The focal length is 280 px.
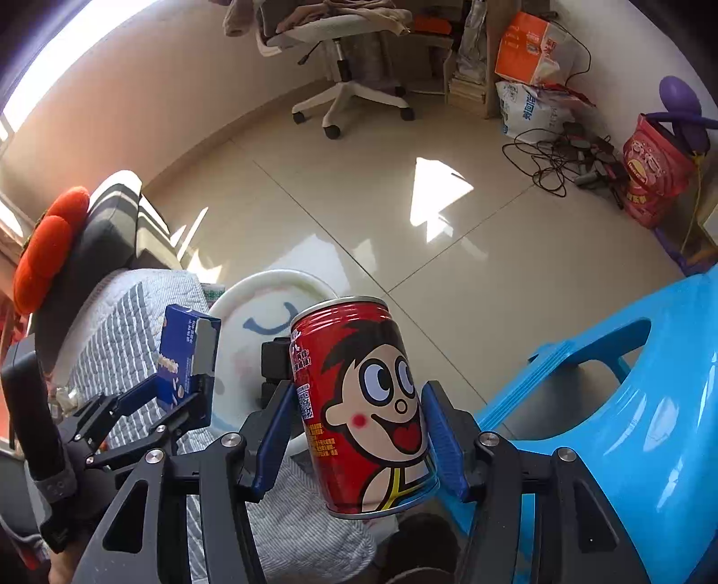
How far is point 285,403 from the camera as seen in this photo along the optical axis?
10.2 cm

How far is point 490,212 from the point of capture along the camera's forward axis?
0.65m

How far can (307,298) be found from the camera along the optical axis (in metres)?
0.30

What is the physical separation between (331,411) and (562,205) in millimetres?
897

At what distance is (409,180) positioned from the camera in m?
0.75

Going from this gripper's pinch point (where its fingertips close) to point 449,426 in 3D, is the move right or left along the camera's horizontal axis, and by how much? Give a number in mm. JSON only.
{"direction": "right", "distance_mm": 30}

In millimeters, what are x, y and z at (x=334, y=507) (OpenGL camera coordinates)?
(-10, -74, -88)

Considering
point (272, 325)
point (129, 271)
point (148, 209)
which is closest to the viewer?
point (272, 325)

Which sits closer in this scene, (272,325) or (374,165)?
(272,325)

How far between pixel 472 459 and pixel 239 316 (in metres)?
0.30

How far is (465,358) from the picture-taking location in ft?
1.68

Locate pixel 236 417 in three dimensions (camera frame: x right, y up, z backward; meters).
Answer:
(-0.138, -0.113, -0.270)

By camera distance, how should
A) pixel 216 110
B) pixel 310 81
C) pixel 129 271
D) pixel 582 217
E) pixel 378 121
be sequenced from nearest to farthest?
1. pixel 129 271
2. pixel 582 217
3. pixel 378 121
4. pixel 216 110
5. pixel 310 81

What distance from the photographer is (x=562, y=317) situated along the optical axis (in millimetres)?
500

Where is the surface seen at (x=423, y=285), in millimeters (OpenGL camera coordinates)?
(138, 67, -596)

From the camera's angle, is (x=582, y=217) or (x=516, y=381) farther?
(x=582, y=217)

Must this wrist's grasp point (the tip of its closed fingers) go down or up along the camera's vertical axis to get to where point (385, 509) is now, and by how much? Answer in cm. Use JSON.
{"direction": "down", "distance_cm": 3.3}

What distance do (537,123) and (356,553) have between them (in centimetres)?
125.3

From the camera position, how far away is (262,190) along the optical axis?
0.87m

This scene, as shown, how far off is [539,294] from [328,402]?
0.61 meters

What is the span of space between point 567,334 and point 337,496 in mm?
611

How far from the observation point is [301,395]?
105mm

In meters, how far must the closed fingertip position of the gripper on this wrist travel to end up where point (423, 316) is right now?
0.46

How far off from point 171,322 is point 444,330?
48.4 centimetres

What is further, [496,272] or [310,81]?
[310,81]

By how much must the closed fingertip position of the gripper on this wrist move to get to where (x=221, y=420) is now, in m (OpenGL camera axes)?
(-0.147, -0.074, -0.121)

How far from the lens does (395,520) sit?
0.30 metres
